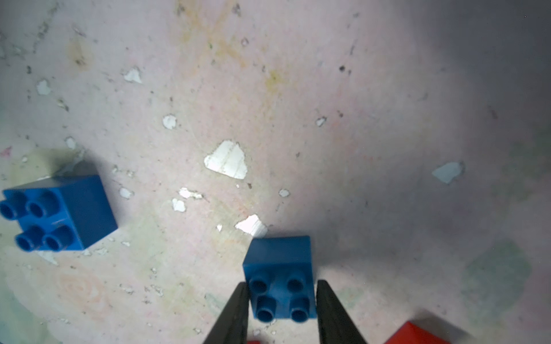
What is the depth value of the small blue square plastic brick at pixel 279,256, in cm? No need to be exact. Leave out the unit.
9
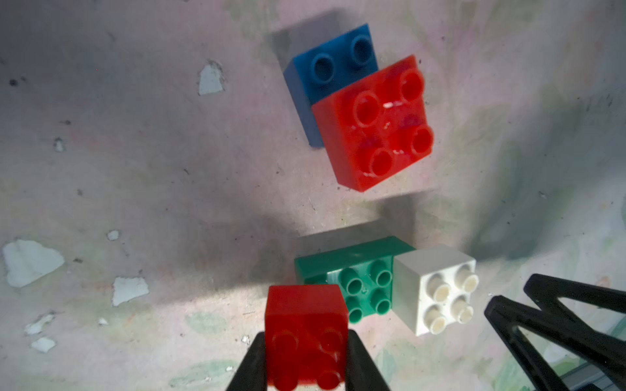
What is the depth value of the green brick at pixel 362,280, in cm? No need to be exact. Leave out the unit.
11
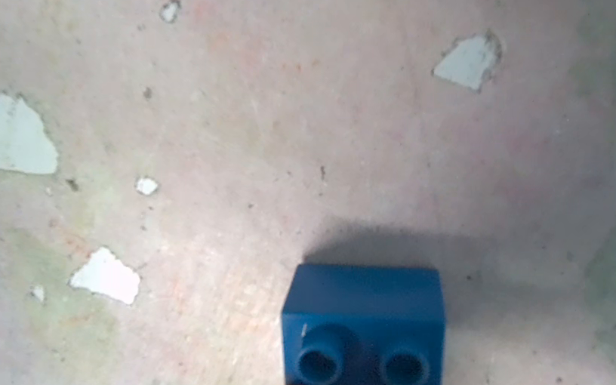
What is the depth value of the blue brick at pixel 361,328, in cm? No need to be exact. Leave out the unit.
10
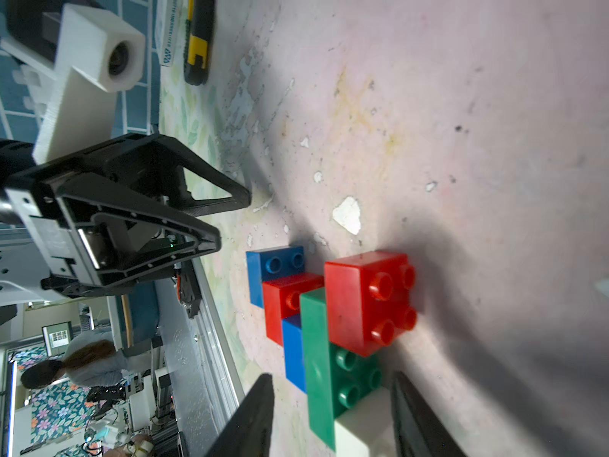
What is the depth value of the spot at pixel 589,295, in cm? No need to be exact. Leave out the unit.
6
